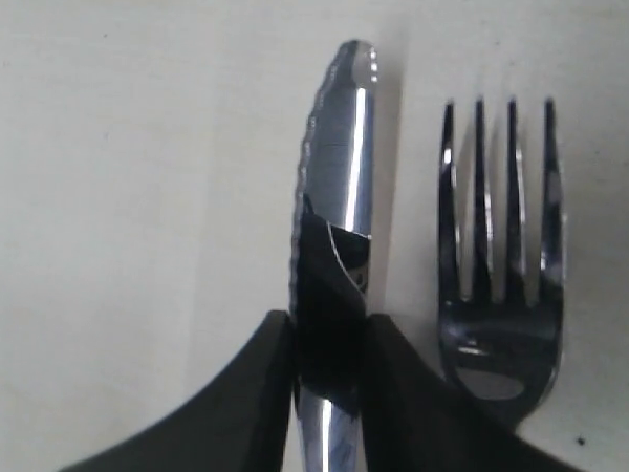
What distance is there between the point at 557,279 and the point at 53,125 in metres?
0.15

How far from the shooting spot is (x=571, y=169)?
105 mm

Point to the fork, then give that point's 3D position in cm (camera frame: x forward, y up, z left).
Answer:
(500, 327), at (11.1, -1.9, -3.9)

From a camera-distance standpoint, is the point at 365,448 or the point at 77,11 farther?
the point at 77,11

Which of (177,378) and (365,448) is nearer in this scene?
(365,448)

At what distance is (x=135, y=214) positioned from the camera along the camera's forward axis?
0.15 m

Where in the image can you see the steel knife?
[341,158]

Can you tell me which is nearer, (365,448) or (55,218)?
(365,448)

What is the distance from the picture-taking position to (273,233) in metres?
0.14

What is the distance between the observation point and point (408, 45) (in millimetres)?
115

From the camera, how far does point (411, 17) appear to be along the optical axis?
0.11 meters

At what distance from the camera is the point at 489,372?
113mm

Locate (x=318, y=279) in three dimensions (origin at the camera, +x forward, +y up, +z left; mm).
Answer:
(108, -9, -1)

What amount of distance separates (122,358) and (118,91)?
0.08 meters

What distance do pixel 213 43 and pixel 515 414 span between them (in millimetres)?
115

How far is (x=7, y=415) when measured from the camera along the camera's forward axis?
187 mm

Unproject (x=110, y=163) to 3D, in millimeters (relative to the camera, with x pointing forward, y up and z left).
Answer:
(153, 22, 60)

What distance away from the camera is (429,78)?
0.374 ft
